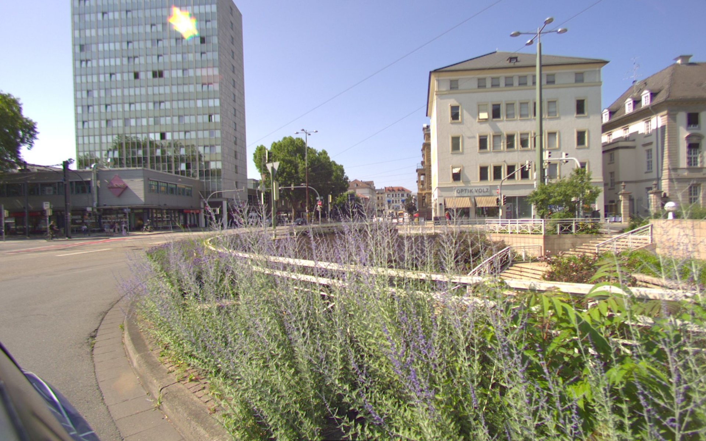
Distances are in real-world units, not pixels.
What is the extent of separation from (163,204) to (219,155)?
49.0 ft

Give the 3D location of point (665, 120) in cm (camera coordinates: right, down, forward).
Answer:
(3755, -1132, 4334)

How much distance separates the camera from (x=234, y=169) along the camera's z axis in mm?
71689

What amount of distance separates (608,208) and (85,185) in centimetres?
6610

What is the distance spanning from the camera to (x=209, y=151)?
66.7 meters

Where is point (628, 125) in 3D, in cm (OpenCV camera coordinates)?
(3800, -1228, 4958)

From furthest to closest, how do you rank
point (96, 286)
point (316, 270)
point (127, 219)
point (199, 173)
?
point (199, 173)
point (127, 219)
point (316, 270)
point (96, 286)

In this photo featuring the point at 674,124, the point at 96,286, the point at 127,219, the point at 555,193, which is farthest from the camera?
the point at 127,219

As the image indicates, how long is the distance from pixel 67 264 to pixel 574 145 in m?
49.3

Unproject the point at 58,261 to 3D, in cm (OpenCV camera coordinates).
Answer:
(-1116, 159, 1417)

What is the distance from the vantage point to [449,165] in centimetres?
4520

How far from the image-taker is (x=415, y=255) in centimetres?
2411

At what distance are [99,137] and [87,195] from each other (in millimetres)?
28251

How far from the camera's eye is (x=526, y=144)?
45.0 m

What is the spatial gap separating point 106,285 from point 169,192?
175ft

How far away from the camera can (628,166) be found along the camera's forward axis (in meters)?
48.7

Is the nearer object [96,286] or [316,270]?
[96,286]

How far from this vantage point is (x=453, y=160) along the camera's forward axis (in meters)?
45.1

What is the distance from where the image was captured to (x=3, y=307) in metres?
6.77

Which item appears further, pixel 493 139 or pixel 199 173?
pixel 199 173

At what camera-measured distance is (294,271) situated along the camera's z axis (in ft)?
57.7

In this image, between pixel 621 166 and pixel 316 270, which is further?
pixel 621 166

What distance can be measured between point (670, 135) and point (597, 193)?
33647 mm
